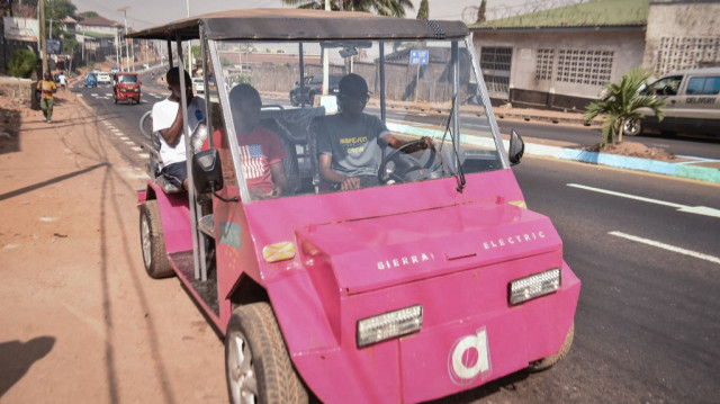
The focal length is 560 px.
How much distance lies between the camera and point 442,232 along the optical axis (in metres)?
2.83

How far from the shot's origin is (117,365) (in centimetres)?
374

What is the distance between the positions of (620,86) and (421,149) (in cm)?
1106

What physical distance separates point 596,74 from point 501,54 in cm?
711

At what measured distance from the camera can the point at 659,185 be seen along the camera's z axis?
9828 mm

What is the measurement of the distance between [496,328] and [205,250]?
7.74 feet

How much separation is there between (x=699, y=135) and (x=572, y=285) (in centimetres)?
1688

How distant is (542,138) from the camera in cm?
1728

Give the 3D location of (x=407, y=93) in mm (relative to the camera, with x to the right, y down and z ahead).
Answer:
(340, -768, 3986)

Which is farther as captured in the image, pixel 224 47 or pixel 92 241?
pixel 92 241

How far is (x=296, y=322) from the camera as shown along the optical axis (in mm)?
2512

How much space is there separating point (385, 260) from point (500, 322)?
68 cm

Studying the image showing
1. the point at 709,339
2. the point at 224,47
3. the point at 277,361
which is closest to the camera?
the point at 277,361

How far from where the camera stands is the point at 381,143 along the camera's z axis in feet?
12.6

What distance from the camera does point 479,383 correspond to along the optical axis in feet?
8.91

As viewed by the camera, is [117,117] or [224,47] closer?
[224,47]

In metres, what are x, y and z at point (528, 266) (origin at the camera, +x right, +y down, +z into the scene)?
(0.84, 0.32, 2.80)

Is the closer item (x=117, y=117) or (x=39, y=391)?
(x=39, y=391)

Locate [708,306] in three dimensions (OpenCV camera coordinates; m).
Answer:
(2.88, 0.87, 4.64)

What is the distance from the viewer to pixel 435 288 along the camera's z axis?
8.45ft

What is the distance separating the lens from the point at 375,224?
2.97 meters

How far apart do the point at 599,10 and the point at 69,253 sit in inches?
1285

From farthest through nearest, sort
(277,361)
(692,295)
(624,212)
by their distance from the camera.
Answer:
(624,212), (692,295), (277,361)
